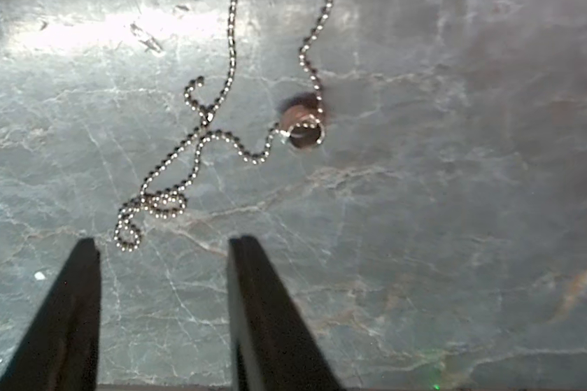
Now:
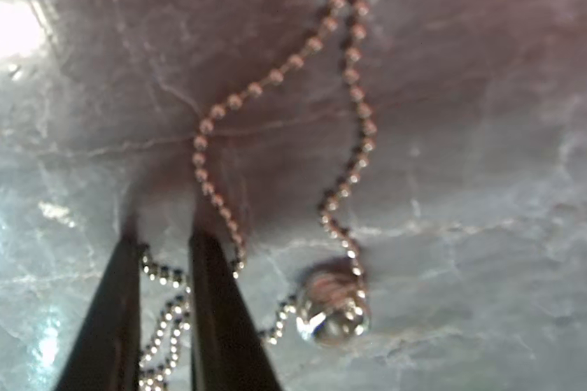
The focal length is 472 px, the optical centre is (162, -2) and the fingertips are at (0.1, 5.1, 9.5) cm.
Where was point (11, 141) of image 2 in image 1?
out of view
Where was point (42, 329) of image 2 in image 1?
[112, 137]
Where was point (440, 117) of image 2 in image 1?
out of view
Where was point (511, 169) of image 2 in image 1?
[411, 35]
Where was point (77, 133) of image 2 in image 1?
out of view
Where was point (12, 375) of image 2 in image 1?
[81, 179]
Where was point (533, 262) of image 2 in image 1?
[427, 111]
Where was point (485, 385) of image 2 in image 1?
[402, 227]
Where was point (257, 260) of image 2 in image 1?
[259, 90]
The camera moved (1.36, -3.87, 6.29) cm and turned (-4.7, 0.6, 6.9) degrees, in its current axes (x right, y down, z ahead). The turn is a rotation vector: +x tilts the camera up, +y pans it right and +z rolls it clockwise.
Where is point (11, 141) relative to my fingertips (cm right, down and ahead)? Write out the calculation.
Same point in image 1: out of view, so can't triangulate
Depth by eye ~ 8.2 cm
Right of the camera ~ -2.6 cm
Down from the camera ~ 2.3 cm
From the fingertips = (right, down, depth) - fingertips = (-2.6, 2.3, 8.2) - (0.1, 5.1, 9.5) = (-2.7, -2.8, -1.3) cm
Is that point where the fingertips would close? no
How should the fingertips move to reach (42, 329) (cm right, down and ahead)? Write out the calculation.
Same point in image 1: (112, 137)
Lens distortion: small
With the camera's turn undone = (112, 137) rotated by (4.7, -0.6, -6.9) degrees = (123, 101)
Shift in y = 101 - 329 = -228 px
Pixels from centre = 101 - (-2) = 103 px
Depth = (focal length * move down - pixels from centre * move ahead) / shift = (472 * (-3.87) - 103 * 6.29) / (-228) = (-1826.64 - 647.87) / (-228) = -2474.51 / (-228) = 10.9 cm
Right of the camera ~ -2.8 cm
Down from the camera ~ 7.2 cm
From the fingertips = (right, down, depth) - fingertips = (-2.8, 7.2, 10.9) - (0.1, 5.1, 9.5) = (-2.9, 2.1, 1.4) cm
Is that point where the fingertips would close? no
